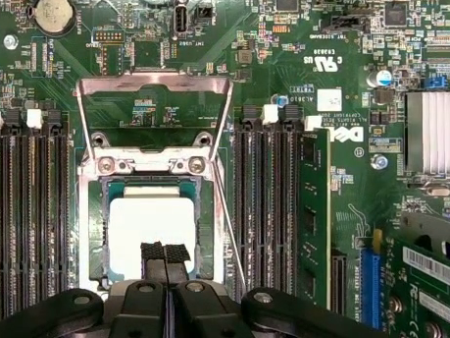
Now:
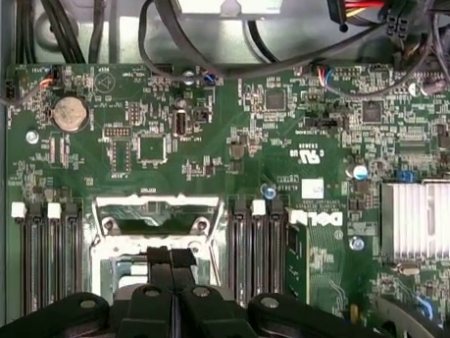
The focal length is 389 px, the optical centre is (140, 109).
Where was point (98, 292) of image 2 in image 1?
[86, 218]
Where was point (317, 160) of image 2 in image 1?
[334, 68]
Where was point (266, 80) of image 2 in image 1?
out of view
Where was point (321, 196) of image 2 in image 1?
[338, 108]
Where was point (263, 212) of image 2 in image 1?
[275, 119]
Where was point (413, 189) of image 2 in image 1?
[444, 97]
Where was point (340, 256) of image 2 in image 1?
[361, 177]
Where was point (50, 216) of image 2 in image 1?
[30, 126]
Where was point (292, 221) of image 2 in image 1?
[309, 129]
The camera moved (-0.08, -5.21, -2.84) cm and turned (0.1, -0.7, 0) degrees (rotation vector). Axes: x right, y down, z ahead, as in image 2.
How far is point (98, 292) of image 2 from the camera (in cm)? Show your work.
Match in image 1: (86, 218)
Lens distortion: small
With the camera's turn undone = (86, 218) rotated by (-0.1, 0.7, 0) degrees = (91, 219)
Parallax in y = 219 - 292 = -73 px
Pixels from centre = 219 - 109 = 110 px
Depth = (focal length * move down - pixels from centre * move ahead) / parallax = (389 * (-5.21) - 110 * (-2.84)) / (-73) = (-2026.69 - (-312.4)) / (-73) = -1714.29 / (-73) = 23.5 cm
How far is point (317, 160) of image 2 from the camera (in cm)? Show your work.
Match in image 1: (334, 68)
Lens distortion: small
With the camera's turn undone = (334, 68) rotated by (-0.1, 0.7, 0) degrees = (340, 68)
Parallax in y = 68 - 160 = -92 px
Pixels from centre = 68 - 109 = -41 px
Depth = (focal length * move down - pixels from centre * move ahead) / parallax = (389 * (-5.21) - (-41) * (-2.84)) / (-92) = (-2026.69 - 116.44) / (-92) = -2143.13 / (-92) = 23.3 cm
